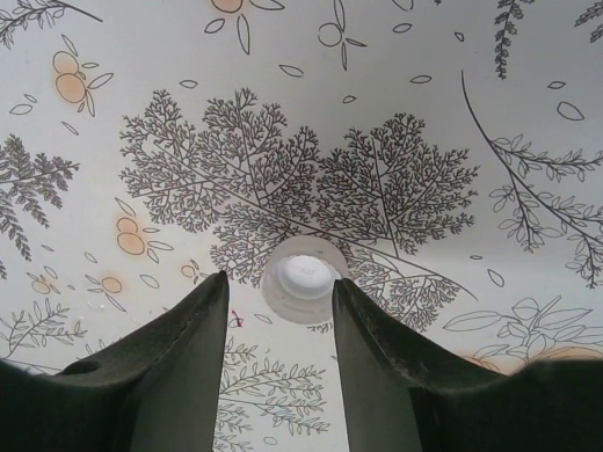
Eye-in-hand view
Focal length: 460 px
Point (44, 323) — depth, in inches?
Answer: 7.9 in
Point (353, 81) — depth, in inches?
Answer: 5.4 in
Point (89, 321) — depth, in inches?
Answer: 7.8 in
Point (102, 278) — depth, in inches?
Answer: 7.3 in
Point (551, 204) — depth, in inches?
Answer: 5.8 in
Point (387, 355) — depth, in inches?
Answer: 3.3 in
